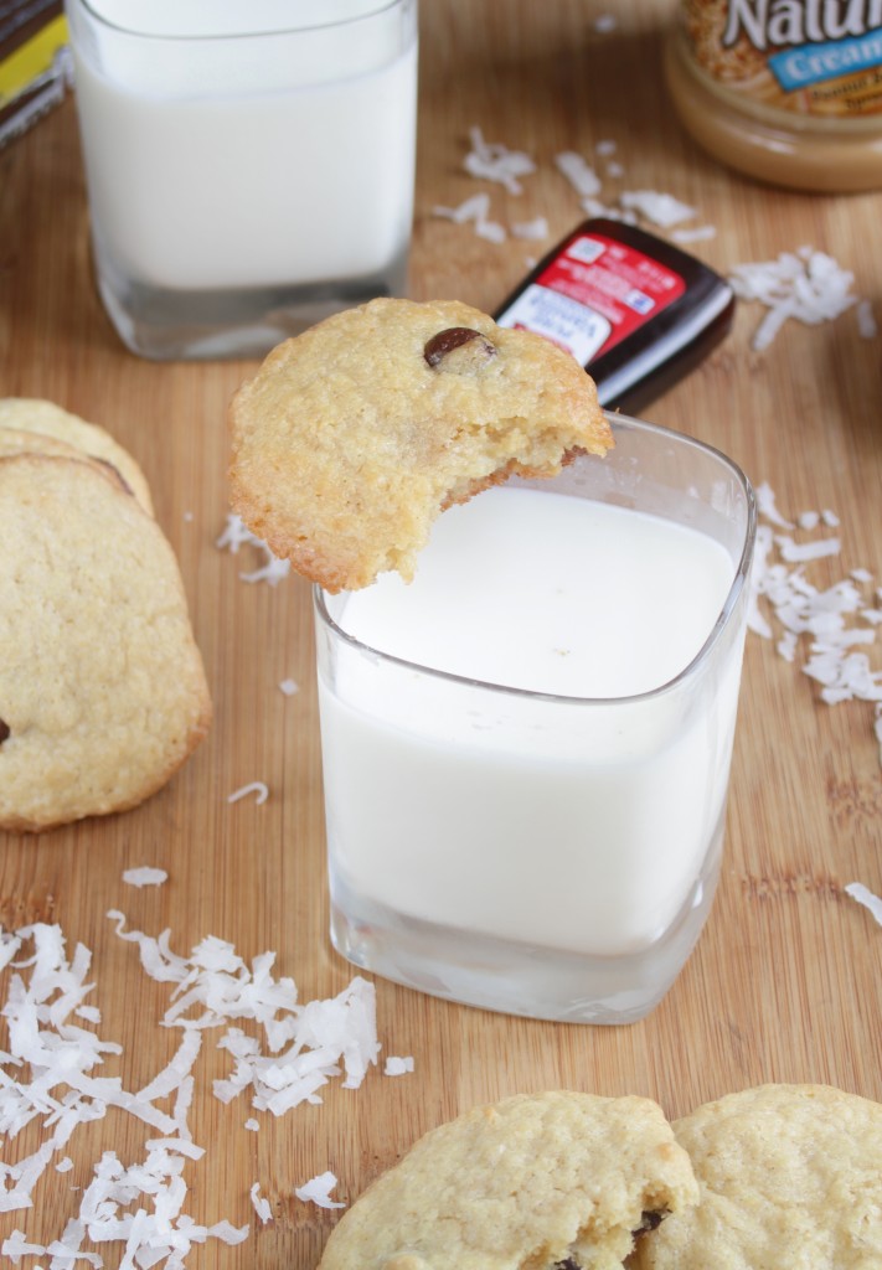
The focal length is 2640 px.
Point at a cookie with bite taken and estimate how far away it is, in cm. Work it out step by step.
Pixel: (398, 429)
Edges: (235, 490), (577, 365)
Size in pixels = √((577 − 235)² + (490 − 365)²) = 364 px
Physical size ≈ 6.5 cm
Distance = focal length × physical size / size in pixels = 2640 × 6.5 / 364 = 47.1 cm
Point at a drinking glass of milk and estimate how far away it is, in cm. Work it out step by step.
Pixel: (543, 736)
Edges: (458, 1000), (640, 426)
Size in pixels = √((640 − 458)² + (1000 − 426)²) = 602 px
Physical size ≈ 11.0 cm
Distance = focal length × physical size / size in pixels = 2640 × 11.0 / 602 = 48.2 cm
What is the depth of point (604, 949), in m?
0.50
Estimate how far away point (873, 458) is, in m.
0.61
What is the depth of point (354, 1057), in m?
0.50
